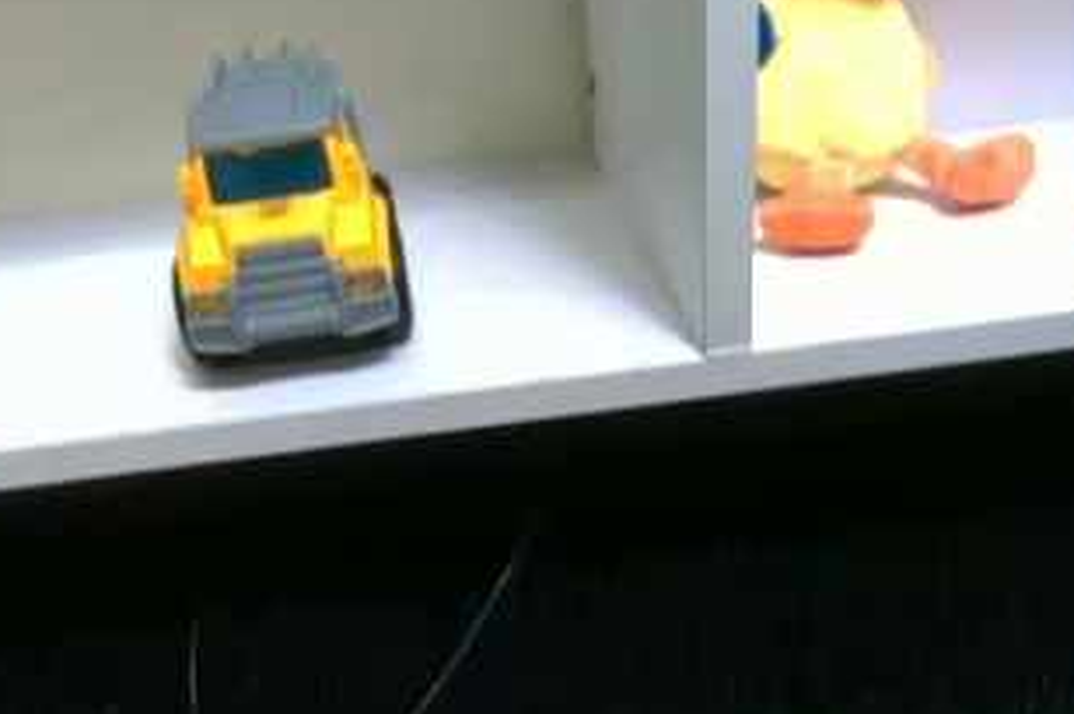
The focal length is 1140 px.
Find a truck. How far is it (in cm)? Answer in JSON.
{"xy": [288, 278], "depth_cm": 29.2}
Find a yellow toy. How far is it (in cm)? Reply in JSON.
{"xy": [848, 68], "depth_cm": 34.0}
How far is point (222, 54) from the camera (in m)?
0.434
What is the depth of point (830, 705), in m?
0.324
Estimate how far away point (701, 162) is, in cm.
28.9
